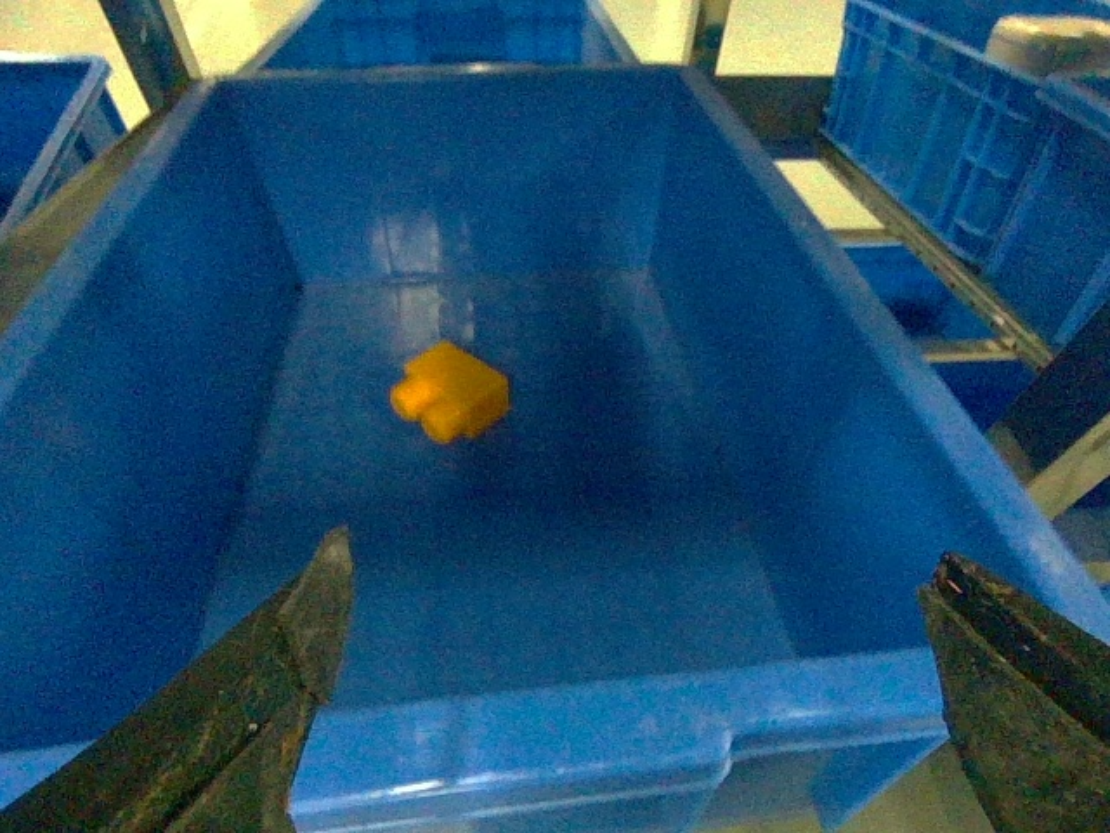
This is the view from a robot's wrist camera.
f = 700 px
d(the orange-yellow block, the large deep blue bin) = 316 millimetres
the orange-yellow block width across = 71 millimetres
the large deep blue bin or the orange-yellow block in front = the large deep blue bin
